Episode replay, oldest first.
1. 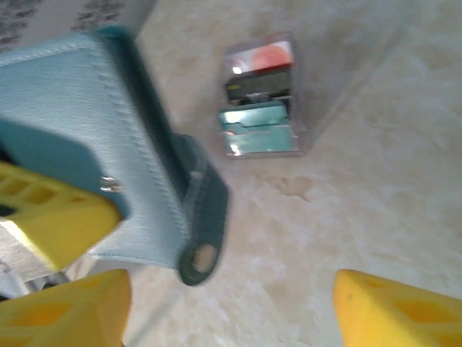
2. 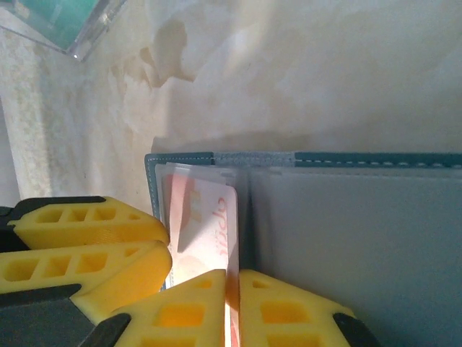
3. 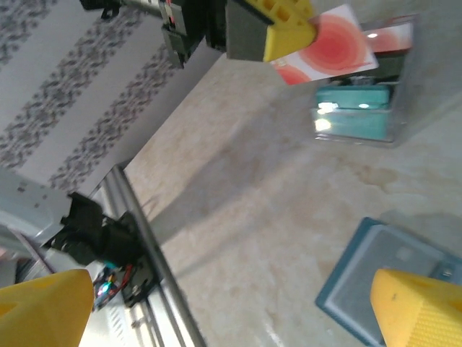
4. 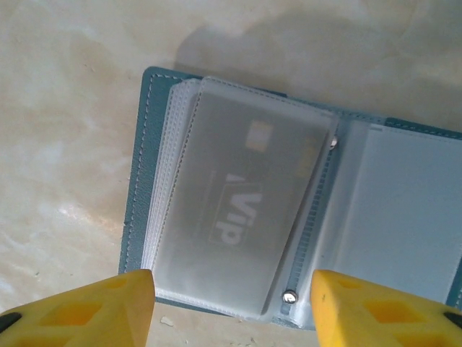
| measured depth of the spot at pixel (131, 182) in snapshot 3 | 64.9cm |
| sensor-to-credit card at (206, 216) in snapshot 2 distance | 11.2cm |
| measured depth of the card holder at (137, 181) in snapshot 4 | 12.1cm |
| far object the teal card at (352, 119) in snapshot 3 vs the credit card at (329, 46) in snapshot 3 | the teal card |
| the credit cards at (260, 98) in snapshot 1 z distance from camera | 34.2cm |
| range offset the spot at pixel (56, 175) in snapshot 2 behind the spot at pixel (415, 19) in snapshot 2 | 25.2cm |
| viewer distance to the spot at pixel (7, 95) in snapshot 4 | 12.1cm |
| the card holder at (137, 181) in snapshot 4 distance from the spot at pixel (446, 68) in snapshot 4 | 13.8cm |
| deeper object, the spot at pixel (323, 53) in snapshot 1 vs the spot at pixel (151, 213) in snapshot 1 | the spot at pixel (323, 53) in snapshot 1 |
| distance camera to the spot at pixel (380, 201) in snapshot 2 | 7.2cm |
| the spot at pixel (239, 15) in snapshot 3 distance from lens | 18.8cm |
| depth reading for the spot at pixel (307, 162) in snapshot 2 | 8.8cm |
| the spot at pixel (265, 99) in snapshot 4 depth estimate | 11.1cm |
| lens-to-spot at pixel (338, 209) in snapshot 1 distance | 29.3cm |
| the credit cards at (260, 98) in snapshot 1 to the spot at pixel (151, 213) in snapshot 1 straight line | 26.0cm |
